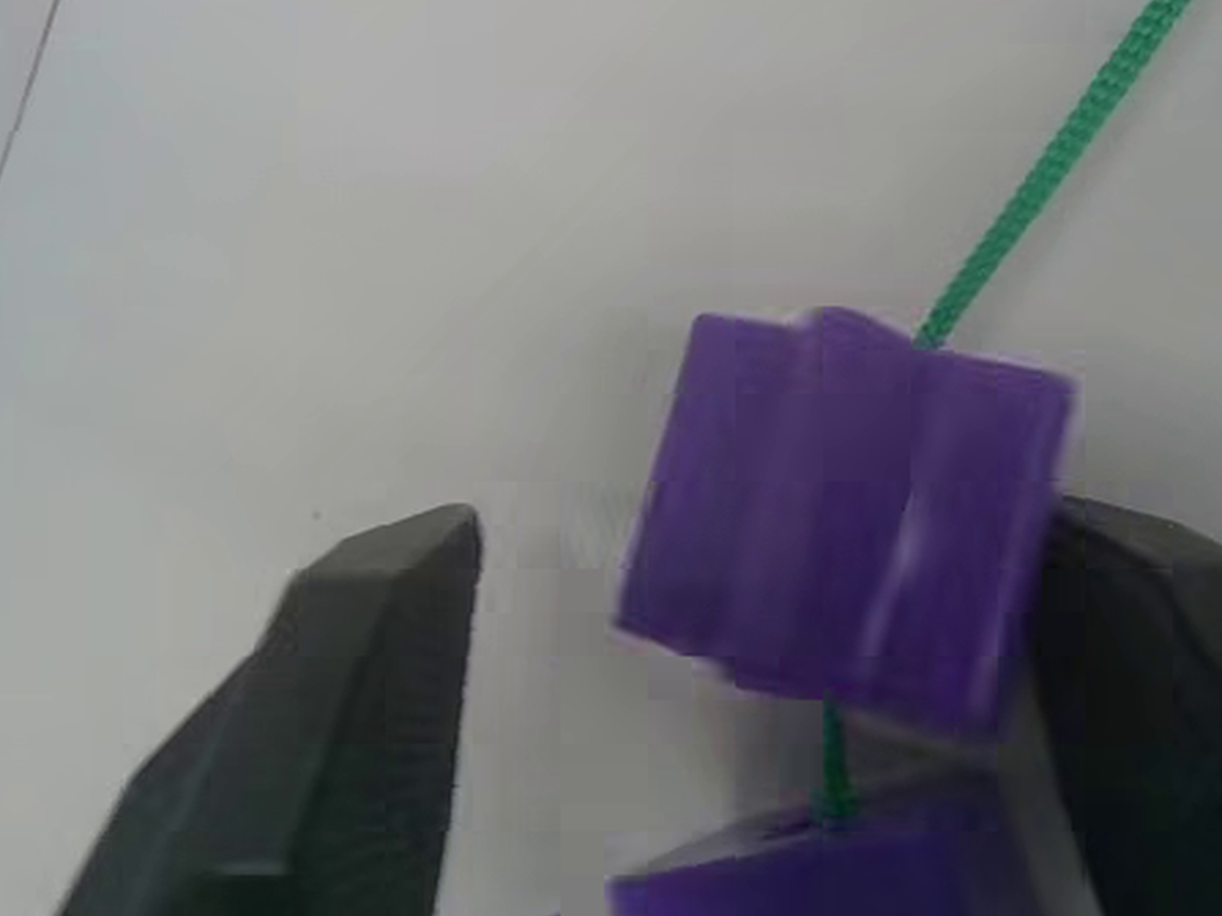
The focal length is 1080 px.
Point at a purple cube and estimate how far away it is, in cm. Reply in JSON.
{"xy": [851, 499], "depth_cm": 8.2}
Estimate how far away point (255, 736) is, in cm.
6.3
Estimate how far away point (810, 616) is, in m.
0.082
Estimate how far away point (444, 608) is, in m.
0.081
